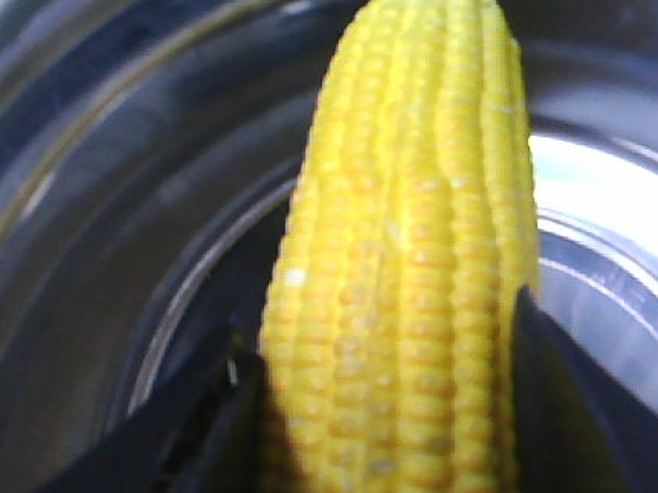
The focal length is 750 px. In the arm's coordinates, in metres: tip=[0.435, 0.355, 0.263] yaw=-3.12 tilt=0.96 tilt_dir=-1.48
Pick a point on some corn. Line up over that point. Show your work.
Corn: pixel (408, 257)
Where the gripper would land: (386, 378)
Error right in the picture ~ 0.006 m
Error up in the picture ~ 0.008 m
Picture right, in the arm's axes = (cos(yaw), sin(yaw)) = (cos(-3.12), sin(-3.12)) = (-1.000, -0.022)
Picture up, in the arm's axes = (-sin(yaw), cos(yaw)) = (0.022, -1.000)
Move = error right * picture right + error up * picture up = 0.006 * (-1.000, -0.022) + 0.008 * (0.022, -1.000) = (-0.006, -0.008) m
Goal = tip + move = (0.435, 0.355) + (-0.006, -0.008) = (0.429, 0.347) m
Length of the move = sqrt((-0.006)**2 + (-0.008)**2) = 0.010 m
Lined up before the move (within 0.02 m)? 0.010 < 0.02, so yes
